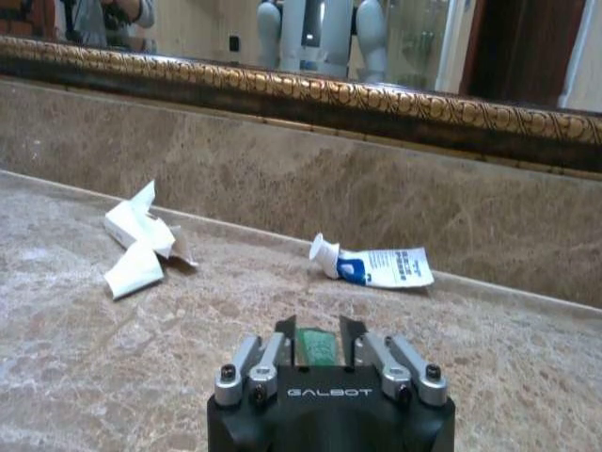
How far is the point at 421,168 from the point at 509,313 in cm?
16.6

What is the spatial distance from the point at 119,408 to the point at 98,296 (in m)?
0.130

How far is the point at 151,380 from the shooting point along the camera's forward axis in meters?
0.222

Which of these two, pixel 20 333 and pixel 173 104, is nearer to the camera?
pixel 20 333

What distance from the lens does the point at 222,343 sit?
26.3 cm

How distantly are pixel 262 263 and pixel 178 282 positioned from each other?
0.104 metres

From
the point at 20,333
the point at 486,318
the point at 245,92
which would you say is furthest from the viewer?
the point at 245,92

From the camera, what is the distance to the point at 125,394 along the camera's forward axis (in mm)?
210

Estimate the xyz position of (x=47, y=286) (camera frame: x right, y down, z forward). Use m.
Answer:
(-0.251, 0.039, 0.297)

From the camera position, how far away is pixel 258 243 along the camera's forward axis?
1.432ft

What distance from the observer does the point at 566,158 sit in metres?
0.365

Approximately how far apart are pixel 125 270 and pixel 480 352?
1.166 ft

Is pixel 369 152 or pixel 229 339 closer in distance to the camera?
pixel 229 339

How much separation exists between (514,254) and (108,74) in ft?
2.051

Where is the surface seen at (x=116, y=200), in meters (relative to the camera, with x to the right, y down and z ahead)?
(-0.319, -0.042, 0.518)

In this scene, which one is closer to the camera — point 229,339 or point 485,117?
point 229,339

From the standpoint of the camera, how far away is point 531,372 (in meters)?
0.279

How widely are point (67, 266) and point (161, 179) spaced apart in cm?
19.1

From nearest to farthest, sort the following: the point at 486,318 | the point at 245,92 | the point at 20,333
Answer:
the point at 20,333
the point at 486,318
the point at 245,92

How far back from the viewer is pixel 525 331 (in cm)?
33.0

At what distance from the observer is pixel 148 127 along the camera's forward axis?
1.603 ft

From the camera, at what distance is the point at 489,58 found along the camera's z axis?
1.049 m

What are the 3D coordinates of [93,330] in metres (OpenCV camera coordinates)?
(-0.177, 0.061, 0.256)
